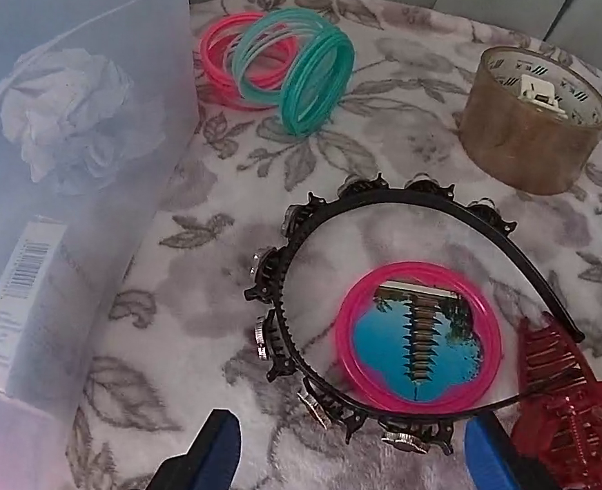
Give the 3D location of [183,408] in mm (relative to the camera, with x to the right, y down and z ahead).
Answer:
(-48, 63, 154)

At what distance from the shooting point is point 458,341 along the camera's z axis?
166mm

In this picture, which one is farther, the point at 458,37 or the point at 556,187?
the point at 458,37

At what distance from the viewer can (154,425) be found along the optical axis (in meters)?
0.150

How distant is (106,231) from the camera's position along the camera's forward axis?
0.179 meters

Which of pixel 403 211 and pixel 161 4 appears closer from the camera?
pixel 161 4

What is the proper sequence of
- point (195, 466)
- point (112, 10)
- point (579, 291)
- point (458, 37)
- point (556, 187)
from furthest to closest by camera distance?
point (458, 37) > point (556, 187) > point (579, 291) > point (112, 10) > point (195, 466)

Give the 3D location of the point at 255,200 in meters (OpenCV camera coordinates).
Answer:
(-0.023, -0.023, 0.214)

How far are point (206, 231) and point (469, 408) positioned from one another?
144mm

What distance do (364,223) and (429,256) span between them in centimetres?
3.5

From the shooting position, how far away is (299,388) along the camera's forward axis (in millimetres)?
158

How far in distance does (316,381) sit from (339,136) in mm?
147

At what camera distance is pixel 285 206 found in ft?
0.695

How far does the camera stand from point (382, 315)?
0.568ft

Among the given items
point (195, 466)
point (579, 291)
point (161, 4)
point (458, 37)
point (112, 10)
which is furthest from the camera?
point (458, 37)

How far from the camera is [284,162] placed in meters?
0.230

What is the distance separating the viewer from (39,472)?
13.6 centimetres

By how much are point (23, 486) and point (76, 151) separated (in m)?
0.155

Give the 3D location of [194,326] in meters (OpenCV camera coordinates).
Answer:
(-0.046, 0.034, 0.175)

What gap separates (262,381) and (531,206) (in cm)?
17.2

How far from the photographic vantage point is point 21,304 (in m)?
0.131

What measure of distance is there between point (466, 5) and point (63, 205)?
1.148 ft

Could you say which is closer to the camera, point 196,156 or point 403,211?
point 403,211
